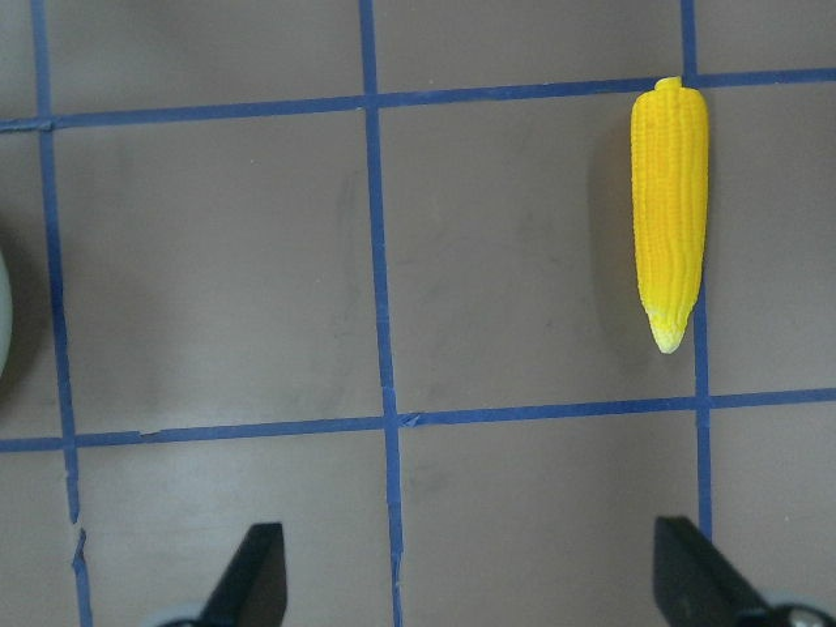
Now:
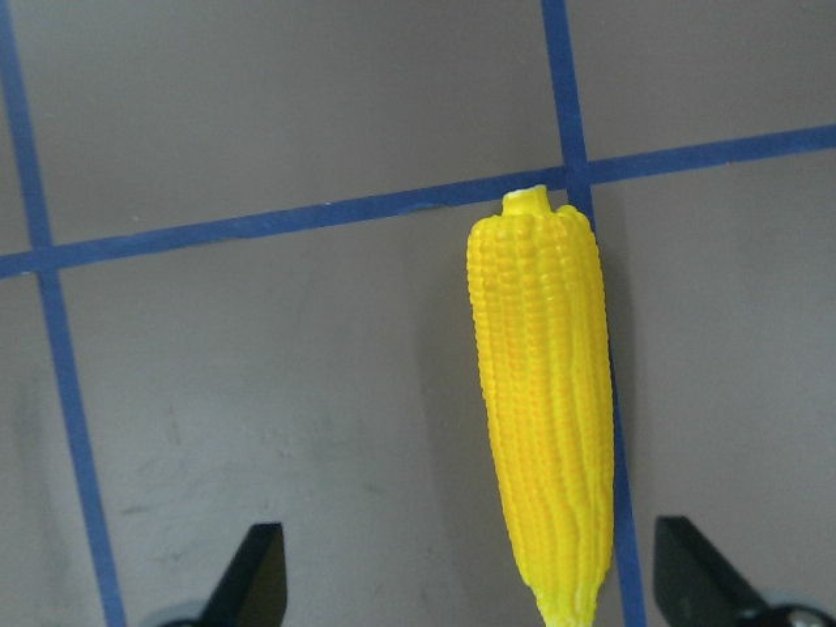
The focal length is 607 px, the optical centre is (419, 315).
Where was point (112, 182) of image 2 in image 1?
[419, 59]
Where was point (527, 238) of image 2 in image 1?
[674, 98]
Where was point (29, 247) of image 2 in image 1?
[363, 92]
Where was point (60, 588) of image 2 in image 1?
[351, 309]
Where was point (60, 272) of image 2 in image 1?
[379, 110]
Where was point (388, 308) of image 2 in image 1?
[574, 150]
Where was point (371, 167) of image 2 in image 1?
[573, 65]
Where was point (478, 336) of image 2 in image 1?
[637, 157]
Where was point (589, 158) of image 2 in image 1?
[699, 73]
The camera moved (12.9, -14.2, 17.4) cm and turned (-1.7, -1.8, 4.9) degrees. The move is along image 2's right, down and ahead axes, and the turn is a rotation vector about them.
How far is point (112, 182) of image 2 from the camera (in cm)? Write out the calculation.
Match in image 1: (419, 59)
Lens distortion: small
With the camera's turn undone = (419, 59) rotated by (1.7, 1.8, -4.9) degrees = (415, 38)
Disparity in x = 415 - 112 = 303 px
Pixels from centre = 415 - 419 = -4 px
Depth = (focal length * move right - pixels from centre * move ahead) / disparity = (607 * 12.9 - (-4) * 17.4) / 303 = (7830.3 - (-69.6)) / 303 = 7899.9 / 303 = 26.1 cm
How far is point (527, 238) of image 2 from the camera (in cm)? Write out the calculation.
Match in image 1: (674, 98)
Lens distortion: small
With the camera's turn undone = (674, 98) rotated by (1.7, 1.8, -4.9) degrees = (679, 52)
Disparity in y = 52 - 238 = -186 px
Pixels from centre = 52 - 315 = -263 px
Depth = (focal length * move down - pixels from centre * move ahead) / disparity = (607 * (-14.2) - (-263) * 17.4) / (-186) = (-8619.4 - (-4576.2)) / (-186) = -4043.2 / (-186) = 21.7 cm
